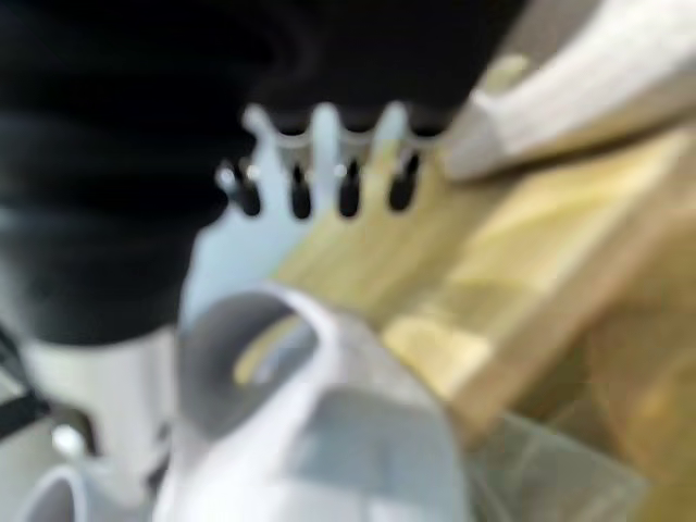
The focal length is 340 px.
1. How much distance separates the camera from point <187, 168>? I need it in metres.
approximately 0.058 metres
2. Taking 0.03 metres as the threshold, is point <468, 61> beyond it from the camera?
yep
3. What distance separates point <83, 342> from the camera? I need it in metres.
approximately 0.068 metres
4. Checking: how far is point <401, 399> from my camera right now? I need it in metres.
approximately 0.101 metres
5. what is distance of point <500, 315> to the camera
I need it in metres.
approximately 0.142 metres
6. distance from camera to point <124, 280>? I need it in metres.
approximately 0.063 metres
